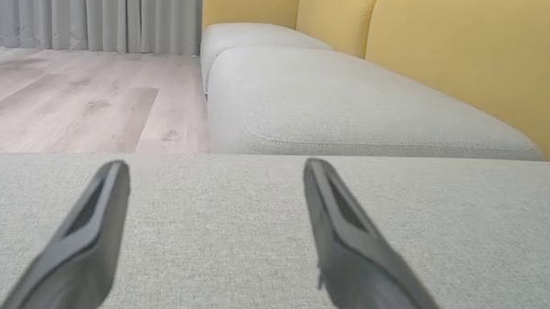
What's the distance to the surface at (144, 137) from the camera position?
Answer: 5.4 ft
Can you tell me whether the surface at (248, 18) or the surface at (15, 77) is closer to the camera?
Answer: The surface at (15, 77)
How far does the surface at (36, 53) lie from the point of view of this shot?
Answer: 10.4 ft
